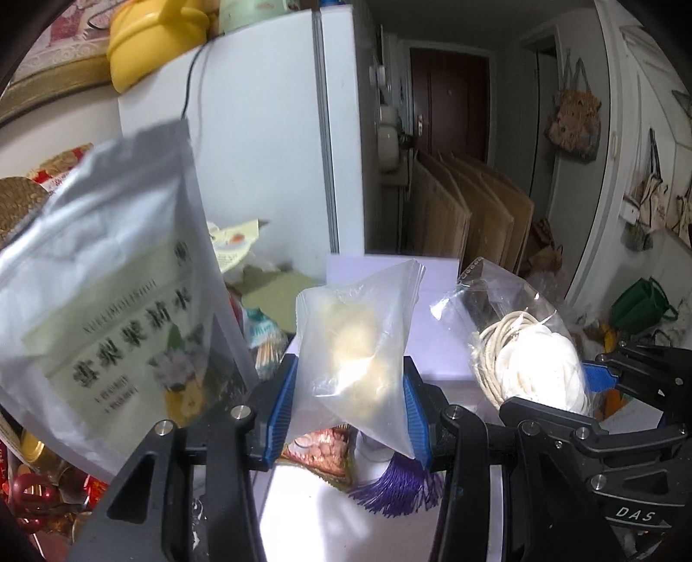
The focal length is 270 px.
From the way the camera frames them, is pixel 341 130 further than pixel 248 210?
No

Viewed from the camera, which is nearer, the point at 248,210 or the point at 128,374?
the point at 128,374

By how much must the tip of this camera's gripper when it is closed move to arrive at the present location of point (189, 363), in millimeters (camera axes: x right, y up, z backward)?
(-107, -14, -25)

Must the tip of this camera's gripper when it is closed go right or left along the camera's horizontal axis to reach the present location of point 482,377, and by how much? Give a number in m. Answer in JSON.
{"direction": "right", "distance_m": 0.070}

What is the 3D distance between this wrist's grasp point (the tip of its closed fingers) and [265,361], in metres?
0.19

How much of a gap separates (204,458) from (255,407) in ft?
0.09

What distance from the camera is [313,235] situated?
42.5 cm

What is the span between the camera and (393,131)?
941mm

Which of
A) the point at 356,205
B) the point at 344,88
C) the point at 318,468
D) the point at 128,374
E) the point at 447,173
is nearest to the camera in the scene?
the point at 128,374

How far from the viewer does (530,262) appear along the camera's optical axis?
4.315 ft

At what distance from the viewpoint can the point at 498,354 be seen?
114 millimetres

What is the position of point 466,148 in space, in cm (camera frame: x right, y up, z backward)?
(143.5, 168.8, -255.9)

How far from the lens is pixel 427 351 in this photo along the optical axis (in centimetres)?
26.7

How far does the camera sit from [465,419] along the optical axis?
7.1cm

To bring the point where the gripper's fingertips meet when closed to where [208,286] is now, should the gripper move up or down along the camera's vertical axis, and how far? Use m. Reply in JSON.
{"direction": "up", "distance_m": 0.039}

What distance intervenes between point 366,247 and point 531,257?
1.41 meters

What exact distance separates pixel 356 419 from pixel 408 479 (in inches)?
6.76

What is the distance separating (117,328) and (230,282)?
0.25m

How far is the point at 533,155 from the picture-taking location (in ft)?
5.54

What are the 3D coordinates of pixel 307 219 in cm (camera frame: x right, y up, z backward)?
(-5.9, 11.5, -40.9)

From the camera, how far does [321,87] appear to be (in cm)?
27.9

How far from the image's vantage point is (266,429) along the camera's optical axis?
0.07m

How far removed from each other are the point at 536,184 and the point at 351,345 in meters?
2.53

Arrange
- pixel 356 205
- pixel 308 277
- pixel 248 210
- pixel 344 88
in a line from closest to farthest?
pixel 344 88 → pixel 356 205 → pixel 248 210 → pixel 308 277

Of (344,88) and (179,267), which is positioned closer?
(179,267)

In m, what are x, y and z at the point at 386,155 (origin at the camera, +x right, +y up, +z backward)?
(0.167, 0.557, -0.970)

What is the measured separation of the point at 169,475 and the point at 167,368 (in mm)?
116
